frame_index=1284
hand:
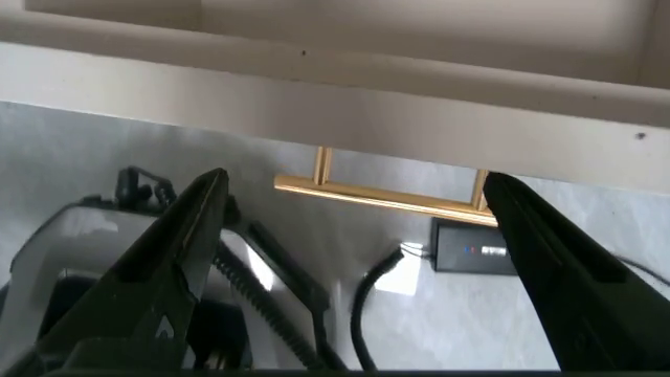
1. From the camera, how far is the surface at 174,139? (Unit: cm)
70.8 centimetres.
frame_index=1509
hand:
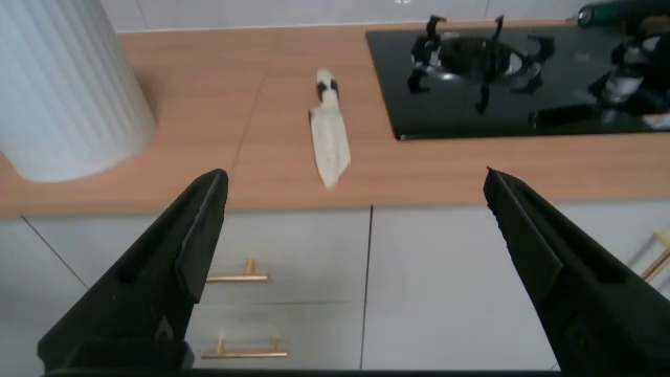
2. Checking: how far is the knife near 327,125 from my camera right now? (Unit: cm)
43.1 centimetres.
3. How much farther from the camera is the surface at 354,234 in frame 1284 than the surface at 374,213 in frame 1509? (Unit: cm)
34.4 centimetres.
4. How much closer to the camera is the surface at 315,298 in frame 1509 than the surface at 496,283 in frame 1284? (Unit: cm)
20.1 centimetres.
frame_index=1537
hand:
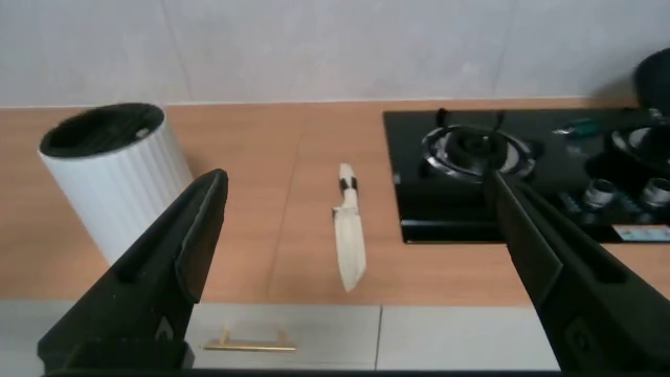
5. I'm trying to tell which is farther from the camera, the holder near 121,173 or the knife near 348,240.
The knife.
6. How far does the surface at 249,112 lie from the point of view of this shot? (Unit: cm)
85.6 centimetres.
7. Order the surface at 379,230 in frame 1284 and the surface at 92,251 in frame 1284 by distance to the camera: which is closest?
The surface at 92,251 in frame 1284.
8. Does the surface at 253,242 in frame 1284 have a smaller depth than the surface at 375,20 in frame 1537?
Yes.
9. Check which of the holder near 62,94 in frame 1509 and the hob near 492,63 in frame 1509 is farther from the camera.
The hob.
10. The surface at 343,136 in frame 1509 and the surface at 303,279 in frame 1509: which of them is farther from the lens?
The surface at 303,279 in frame 1509.
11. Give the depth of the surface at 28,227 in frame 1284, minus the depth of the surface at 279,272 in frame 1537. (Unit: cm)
29.6 centimetres.
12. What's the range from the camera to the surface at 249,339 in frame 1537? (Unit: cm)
55.1 centimetres.
